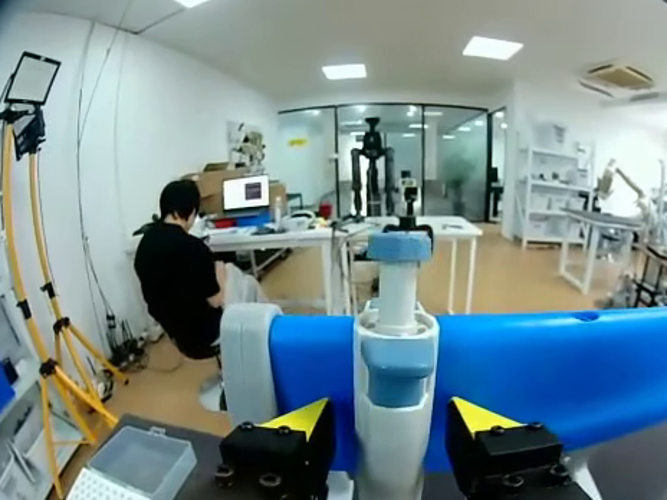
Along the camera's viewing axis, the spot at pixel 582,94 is 307.8 cm out.
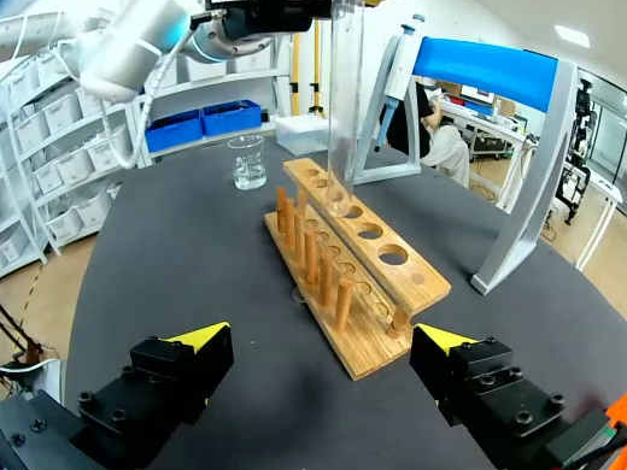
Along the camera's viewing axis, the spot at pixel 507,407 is 3.9 cm out.
